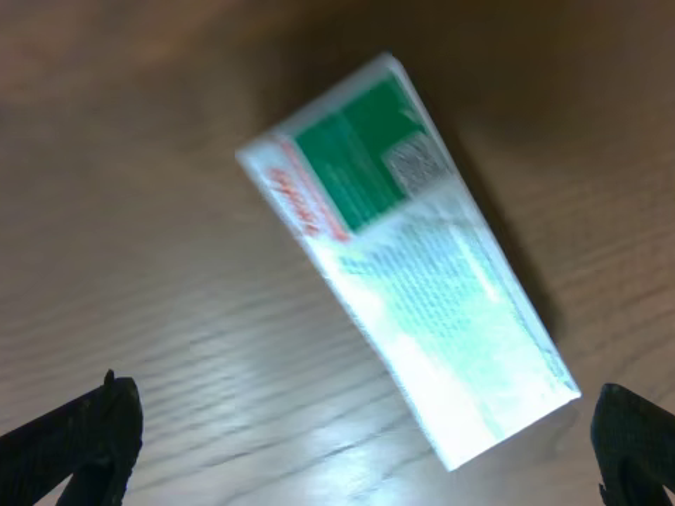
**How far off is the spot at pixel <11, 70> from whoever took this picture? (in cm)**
15.5 centimeters

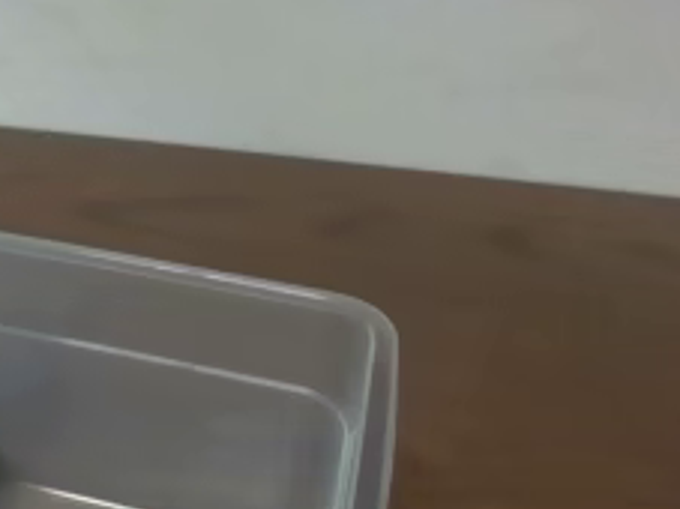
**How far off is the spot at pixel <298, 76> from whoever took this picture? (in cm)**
59.3 centimeters

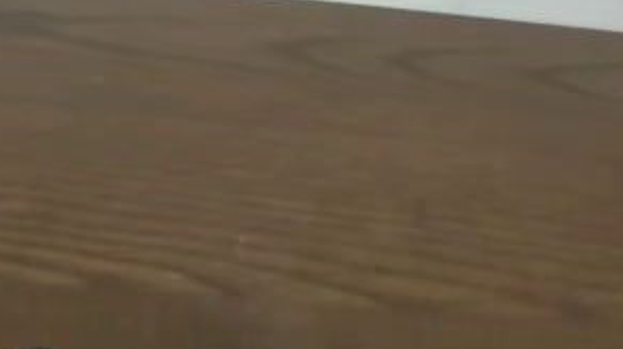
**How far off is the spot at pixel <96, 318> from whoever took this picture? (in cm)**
30.9 centimeters

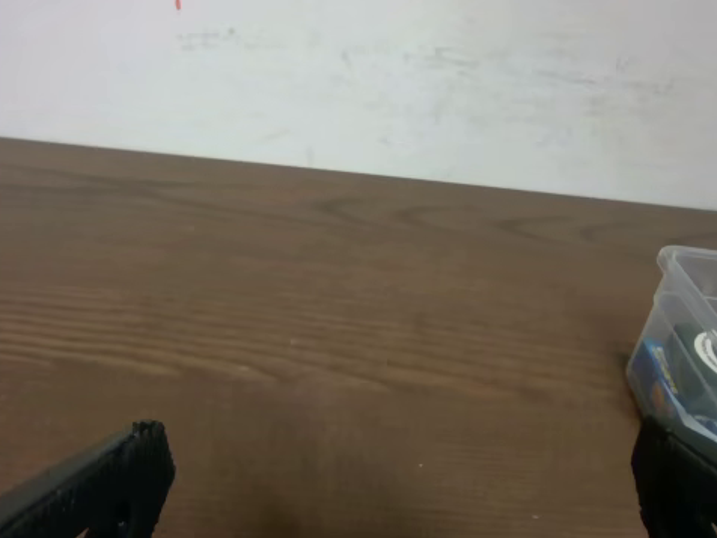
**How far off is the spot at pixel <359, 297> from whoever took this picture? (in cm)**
39.7 centimeters

